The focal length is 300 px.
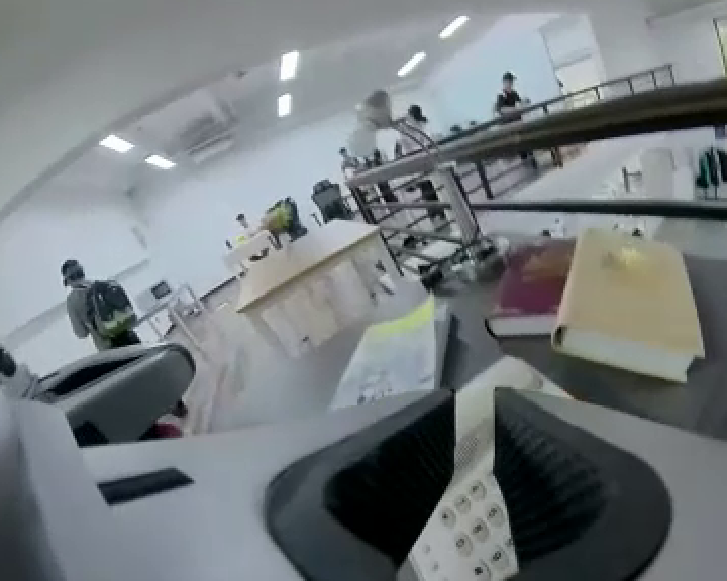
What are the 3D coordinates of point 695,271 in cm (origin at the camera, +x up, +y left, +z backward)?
(0.9, -48.4, -27.4)

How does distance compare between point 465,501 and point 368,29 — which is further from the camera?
point 368,29

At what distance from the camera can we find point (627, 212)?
46.6cm

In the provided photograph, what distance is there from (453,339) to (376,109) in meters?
0.406

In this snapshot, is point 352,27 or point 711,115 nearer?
point 711,115

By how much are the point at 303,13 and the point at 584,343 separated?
3024mm

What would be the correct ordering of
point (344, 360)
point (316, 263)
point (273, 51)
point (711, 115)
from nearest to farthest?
point (711, 115)
point (344, 360)
point (316, 263)
point (273, 51)

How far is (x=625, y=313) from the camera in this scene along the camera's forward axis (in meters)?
0.242

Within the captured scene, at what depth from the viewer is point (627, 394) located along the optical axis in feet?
0.794

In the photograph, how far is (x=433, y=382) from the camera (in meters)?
0.417

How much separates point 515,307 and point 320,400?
37.6 centimetres

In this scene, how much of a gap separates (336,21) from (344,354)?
2.826 m

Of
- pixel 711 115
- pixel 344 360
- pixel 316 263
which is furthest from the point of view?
pixel 316 263

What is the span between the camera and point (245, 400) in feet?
2.298

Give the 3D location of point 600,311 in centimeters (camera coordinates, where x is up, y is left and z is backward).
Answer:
(-3.2, -24.6, -25.8)

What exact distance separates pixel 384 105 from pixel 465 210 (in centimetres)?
28.5

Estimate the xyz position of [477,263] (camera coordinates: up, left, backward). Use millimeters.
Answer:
(57, -246, -632)

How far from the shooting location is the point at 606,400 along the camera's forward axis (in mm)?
254

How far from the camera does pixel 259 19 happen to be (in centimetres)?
196.1

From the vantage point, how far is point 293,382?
66.4 centimetres

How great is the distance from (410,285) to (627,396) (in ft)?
1.859

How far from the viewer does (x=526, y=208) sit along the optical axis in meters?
0.773

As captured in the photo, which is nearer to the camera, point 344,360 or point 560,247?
point 560,247
